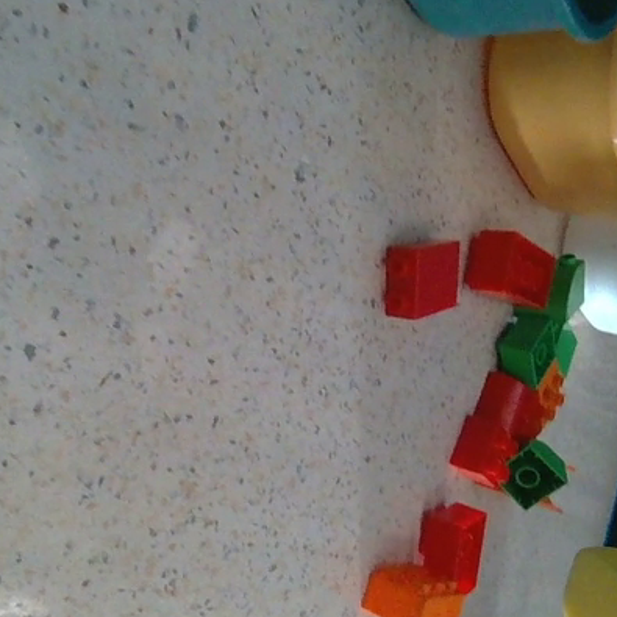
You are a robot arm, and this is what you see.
Is the red lego at x=452, y=531 located up or down from the small red plastic brick at x=420, y=274, as seen in the picture?
Answer: down
From the gripper's fingertips, is the green brick at x=539, y=474 at most 20 centimeters away in a straight line?
Answer: no
So, is the red lego at x=452, y=531 currently left of my fingers?
Answer: no
Vertical direction only, in the image: which way is the orange brick at x=420, y=603 from the small red plastic brick at x=420, y=274, up or down?
Answer: down
Horizontally in the image, which side of the gripper is the orange brick at x=420, y=603 on?
Answer: right
Is the robot hand farther left than the small red plastic brick at x=420, y=274?
Answer: yes
